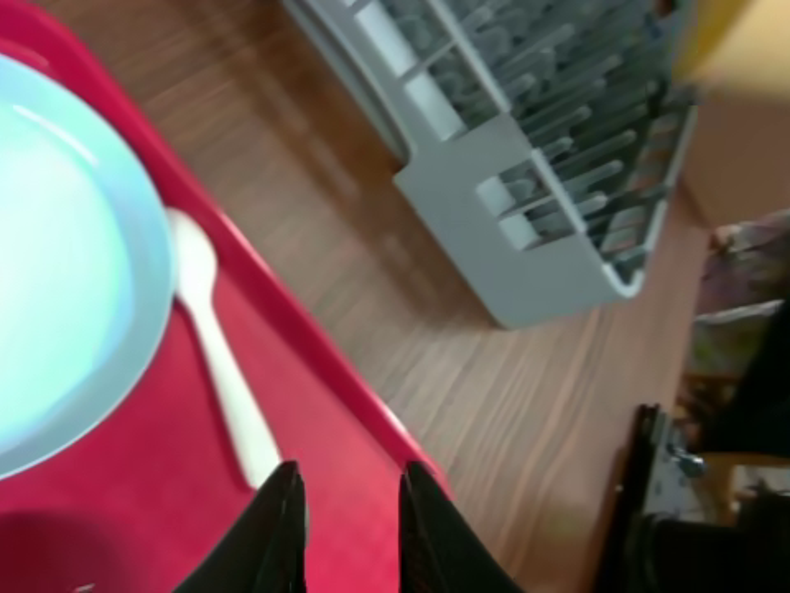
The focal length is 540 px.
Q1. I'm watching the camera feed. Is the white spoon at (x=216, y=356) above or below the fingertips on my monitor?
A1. above

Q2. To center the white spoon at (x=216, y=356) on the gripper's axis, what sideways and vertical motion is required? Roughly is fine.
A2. left: 7 centimeters; down: 8 centimeters

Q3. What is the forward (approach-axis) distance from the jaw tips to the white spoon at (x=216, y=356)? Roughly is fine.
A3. about 16 centimeters

